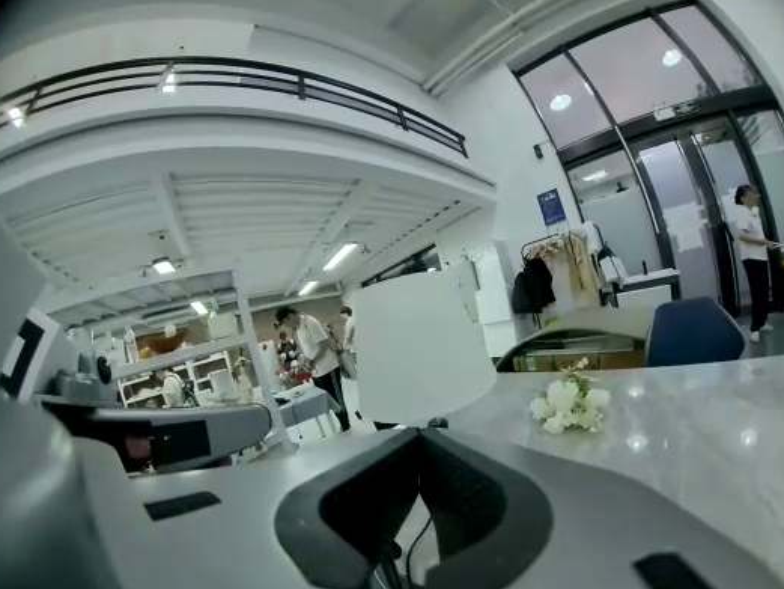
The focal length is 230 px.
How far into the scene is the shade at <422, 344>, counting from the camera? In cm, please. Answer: Around 26.8 cm
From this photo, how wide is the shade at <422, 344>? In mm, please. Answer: Around 175 mm
